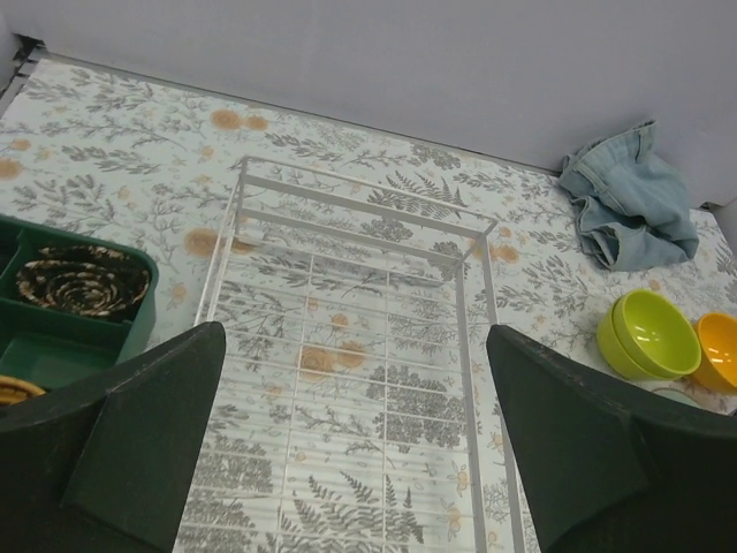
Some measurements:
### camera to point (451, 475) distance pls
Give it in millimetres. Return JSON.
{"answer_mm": 445}

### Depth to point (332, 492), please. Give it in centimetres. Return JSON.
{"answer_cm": 40.8}

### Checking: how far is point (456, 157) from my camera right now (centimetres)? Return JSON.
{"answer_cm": 69.8}

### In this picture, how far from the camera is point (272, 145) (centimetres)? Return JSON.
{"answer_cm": 60.4}

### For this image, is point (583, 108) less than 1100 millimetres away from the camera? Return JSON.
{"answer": true}

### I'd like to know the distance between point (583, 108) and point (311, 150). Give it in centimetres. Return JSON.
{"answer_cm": 41.8}

